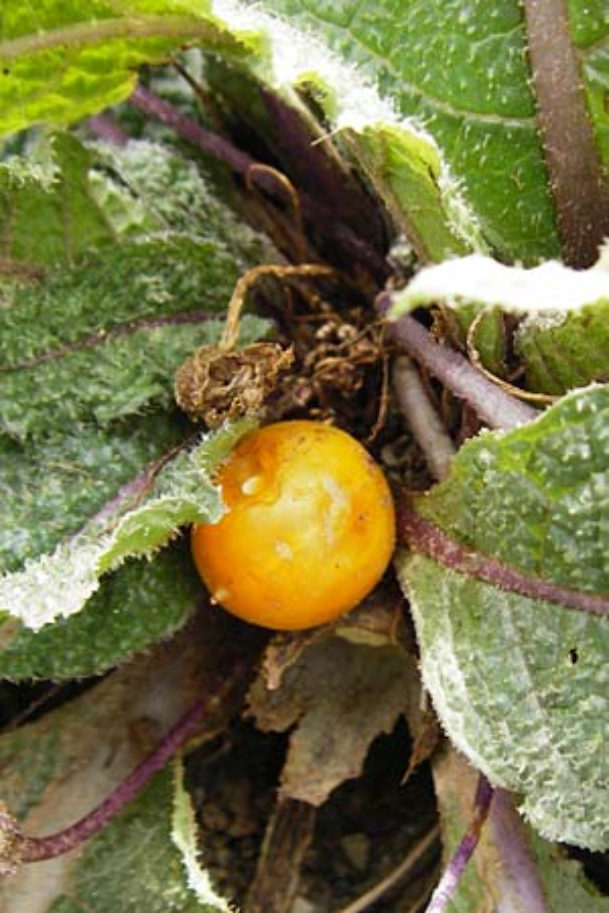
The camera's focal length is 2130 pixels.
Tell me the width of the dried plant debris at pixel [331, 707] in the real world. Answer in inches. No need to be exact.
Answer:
Approx. 1 in
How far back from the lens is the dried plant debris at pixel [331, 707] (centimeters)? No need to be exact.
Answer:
Approx. 33 cm
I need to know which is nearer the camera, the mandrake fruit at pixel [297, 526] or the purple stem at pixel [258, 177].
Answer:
The mandrake fruit
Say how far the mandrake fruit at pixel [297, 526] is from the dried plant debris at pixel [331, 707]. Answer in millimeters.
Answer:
Approx. 46 mm
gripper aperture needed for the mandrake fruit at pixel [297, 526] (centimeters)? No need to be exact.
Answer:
Approx. 3 cm
